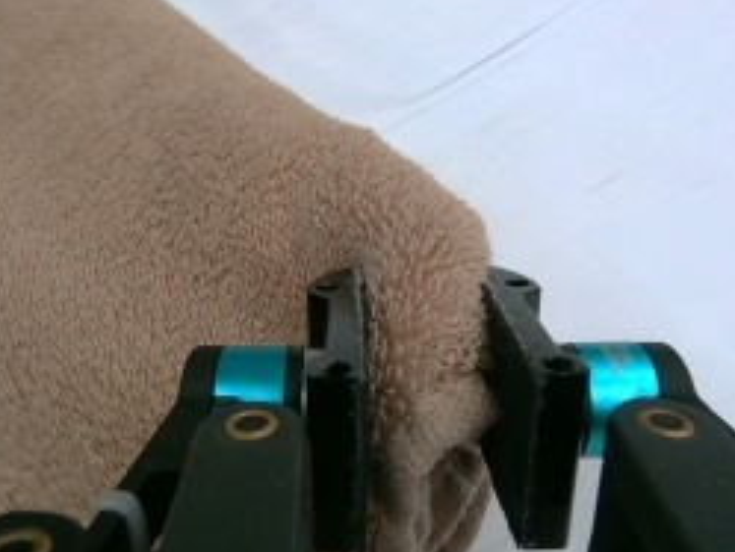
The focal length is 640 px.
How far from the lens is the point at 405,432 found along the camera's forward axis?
0.292 ft

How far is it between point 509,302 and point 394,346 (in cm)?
1.8

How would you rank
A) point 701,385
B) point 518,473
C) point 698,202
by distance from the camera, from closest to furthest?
point 518,473 < point 701,385 < point 698,202

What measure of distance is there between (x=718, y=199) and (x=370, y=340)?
0.126 metres

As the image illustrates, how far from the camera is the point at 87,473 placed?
125mm

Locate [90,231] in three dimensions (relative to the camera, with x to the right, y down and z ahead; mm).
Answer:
(-73, -11, 166)

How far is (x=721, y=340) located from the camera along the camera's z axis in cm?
15.5

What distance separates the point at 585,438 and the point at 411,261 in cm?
4.4

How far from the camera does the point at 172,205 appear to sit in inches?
6.38

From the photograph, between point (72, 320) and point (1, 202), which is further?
point (1, 202)

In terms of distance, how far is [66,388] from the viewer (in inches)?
5.51

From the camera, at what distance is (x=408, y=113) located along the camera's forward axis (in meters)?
0.203

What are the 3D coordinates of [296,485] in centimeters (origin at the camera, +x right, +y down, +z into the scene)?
(-0.7, 2.0, 6.1)

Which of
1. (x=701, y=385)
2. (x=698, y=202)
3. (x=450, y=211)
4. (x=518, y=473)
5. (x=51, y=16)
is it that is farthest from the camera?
(x=51, y=16)

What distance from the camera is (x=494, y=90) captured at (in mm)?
205

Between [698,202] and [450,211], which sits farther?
[698,202]

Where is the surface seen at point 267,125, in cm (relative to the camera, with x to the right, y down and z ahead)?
(-2.5, -3.8, 16.2)

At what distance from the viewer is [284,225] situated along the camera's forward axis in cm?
14.0

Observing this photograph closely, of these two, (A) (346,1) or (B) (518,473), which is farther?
(A) (346,1)

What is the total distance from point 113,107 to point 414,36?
0.103m

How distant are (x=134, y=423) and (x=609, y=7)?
0.200m

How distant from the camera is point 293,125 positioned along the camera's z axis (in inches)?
6.29

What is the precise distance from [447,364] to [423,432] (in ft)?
0.035
